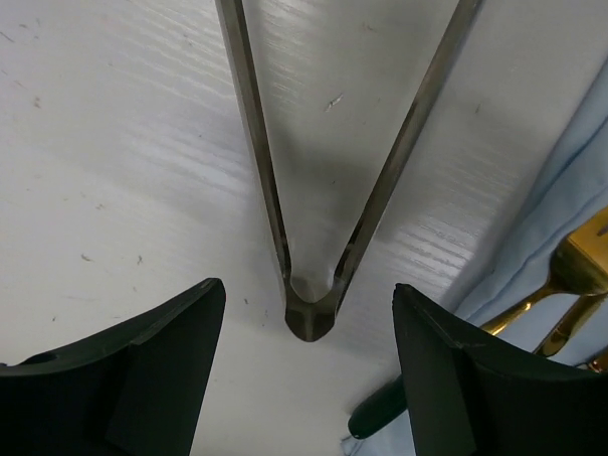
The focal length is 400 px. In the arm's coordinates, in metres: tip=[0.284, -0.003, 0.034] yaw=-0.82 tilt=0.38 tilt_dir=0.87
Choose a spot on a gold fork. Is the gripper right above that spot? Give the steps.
Gold fork: at (599, 256)
Spot straight below the gripper: (310, 257)
Error right in the image ≈ 0.107 m
Error up in the image ≈ 0.015 m
Image right, in the arm's axes = (cos(yaw), sin(yaw)) = (cos(-0.82), sin(-0.82)) = (0.682, -0.731)
Image up, in the arm's axes = (-sin(yaw), cos(yaw)) = (0.731, 0.682)
Move = error right * image right + error up * image up = 0.107 * (0.682, -0.731) + 0.015 * (0.731, 0.682) = (0.084, -0.068) m
New position = tip + move = (0.284, -0.003) + (0.084, -0.068) = (0.368, -0.071) m
Distance to move = sqrt(0.084^2 + (-0.068)^2) = 0.108 m
Lined up (within 0.02 m)? 0.108 >= 0.02, so no
